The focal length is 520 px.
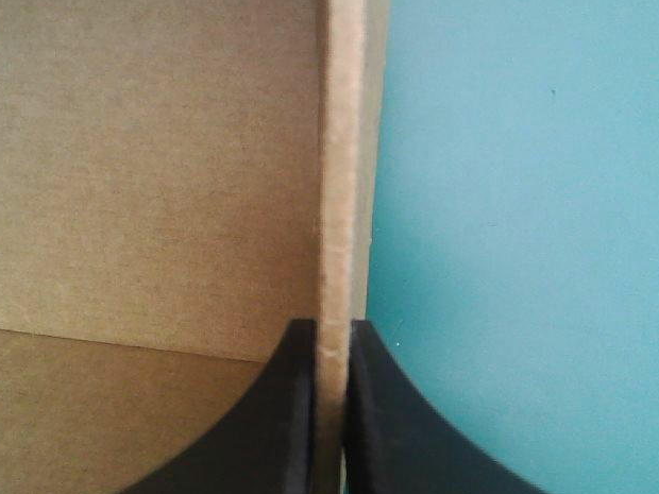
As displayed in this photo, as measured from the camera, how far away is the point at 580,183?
0.238 m

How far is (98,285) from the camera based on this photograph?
232 millimetres

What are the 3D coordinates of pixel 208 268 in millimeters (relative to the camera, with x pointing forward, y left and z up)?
(224, 51, -9)

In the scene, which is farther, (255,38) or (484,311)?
(484,311)

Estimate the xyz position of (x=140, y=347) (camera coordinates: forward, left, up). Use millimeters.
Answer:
(239, 85, -45)

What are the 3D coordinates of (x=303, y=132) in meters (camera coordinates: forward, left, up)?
(0.199, 0.010, 0.044)

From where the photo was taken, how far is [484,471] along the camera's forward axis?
0.221 feet

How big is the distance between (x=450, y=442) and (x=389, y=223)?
0.579 feet

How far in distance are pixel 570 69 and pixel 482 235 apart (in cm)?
8.4

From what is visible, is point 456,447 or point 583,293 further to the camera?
point 583,293

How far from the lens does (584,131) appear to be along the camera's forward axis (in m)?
0.237

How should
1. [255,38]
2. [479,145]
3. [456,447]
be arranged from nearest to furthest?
[456,447]
[255,38]
[479,145]

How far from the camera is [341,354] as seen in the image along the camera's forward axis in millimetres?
94

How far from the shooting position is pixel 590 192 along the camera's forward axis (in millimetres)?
238

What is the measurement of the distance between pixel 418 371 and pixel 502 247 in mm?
69

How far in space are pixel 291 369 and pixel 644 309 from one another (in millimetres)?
204

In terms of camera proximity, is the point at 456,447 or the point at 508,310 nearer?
the point at 456,447

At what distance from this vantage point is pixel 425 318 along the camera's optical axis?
0.810 feet

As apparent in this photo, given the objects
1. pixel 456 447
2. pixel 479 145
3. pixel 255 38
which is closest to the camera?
pixel 456 447

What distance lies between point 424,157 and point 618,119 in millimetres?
86

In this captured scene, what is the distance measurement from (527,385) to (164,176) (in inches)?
7.25

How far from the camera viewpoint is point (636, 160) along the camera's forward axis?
0.236 m

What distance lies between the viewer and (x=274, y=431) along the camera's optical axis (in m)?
0.076
